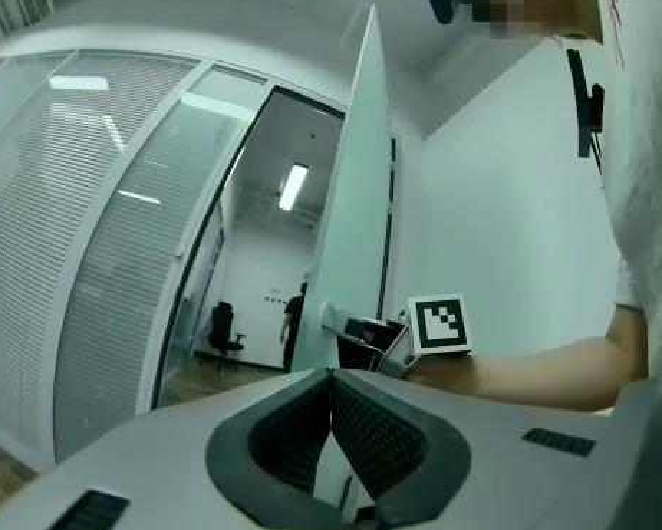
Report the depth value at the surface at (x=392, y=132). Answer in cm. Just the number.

131.9

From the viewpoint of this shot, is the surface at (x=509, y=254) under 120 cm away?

yes

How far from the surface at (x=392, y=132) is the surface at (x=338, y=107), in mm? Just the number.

416

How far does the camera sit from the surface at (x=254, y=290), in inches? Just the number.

164.0

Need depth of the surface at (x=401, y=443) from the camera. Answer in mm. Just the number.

58

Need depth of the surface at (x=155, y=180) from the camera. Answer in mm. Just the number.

713

